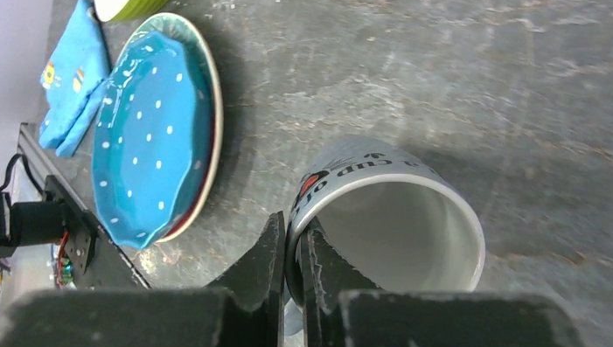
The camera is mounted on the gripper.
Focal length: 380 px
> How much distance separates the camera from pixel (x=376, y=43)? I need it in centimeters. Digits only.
23.6
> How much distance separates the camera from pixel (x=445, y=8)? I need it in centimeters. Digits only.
21.0
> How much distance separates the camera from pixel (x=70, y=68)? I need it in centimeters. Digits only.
51.9
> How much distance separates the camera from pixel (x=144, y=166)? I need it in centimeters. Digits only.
35.5
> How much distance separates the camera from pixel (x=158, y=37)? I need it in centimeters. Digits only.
33.1
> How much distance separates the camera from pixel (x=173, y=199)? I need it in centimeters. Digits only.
28.7
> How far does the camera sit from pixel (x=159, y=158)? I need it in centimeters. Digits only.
33.8
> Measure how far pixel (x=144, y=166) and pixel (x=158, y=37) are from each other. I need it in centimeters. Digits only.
11.9
